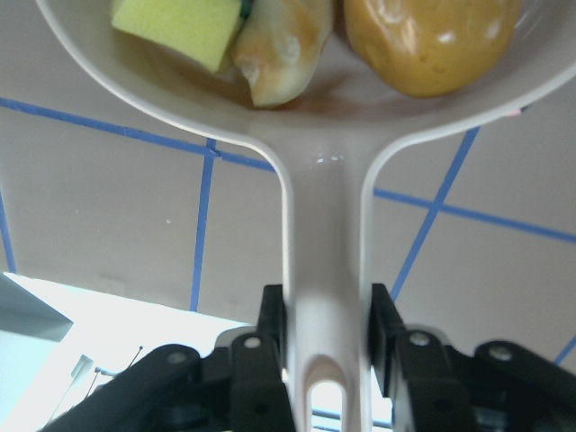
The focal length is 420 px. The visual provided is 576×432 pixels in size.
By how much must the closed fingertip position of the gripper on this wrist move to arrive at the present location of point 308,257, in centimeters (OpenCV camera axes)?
(-0.7, -2.3, -1.1)

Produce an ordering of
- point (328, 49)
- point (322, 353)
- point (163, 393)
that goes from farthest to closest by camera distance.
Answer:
point (328, 49) → point (322, 353) → point (163, 393)

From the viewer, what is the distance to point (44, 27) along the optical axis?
38.5cm

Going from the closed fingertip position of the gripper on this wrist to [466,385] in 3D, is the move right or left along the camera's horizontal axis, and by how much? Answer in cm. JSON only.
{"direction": "right", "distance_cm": 3.0}

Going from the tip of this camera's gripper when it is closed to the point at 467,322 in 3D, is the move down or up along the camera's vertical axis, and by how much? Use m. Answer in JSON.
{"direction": "down", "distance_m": 0.096}

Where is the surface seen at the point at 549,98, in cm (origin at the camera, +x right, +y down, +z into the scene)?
(22.7, -10.3, 37.5)

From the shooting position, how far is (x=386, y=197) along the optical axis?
44.1 centimetres

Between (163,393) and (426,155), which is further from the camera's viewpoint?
(426,155)

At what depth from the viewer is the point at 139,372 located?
3.90 inches

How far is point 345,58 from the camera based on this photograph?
194 millimetres

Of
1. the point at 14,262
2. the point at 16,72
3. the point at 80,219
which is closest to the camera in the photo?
the point at 16,72

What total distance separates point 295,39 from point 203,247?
359 millimetres

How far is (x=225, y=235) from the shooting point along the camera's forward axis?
19.27 inches

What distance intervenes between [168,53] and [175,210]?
0.305 metres

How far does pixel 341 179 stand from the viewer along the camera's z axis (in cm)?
15.0

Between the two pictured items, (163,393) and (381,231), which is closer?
(163,393)

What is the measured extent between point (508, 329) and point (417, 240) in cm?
18.4

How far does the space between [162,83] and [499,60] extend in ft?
0.474

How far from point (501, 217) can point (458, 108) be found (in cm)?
31.8

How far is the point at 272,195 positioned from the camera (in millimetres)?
456

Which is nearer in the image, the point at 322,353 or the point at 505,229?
the point at 322,353

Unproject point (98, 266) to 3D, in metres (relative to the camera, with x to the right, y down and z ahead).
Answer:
(-0.252, 0.067, 0.538)

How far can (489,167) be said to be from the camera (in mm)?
414

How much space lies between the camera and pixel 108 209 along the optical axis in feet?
1.595

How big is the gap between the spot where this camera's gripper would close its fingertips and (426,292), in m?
0.377

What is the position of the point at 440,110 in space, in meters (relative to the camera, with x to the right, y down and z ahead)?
(0.058, -0.042, 0.169)

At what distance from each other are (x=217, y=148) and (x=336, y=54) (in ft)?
0.853
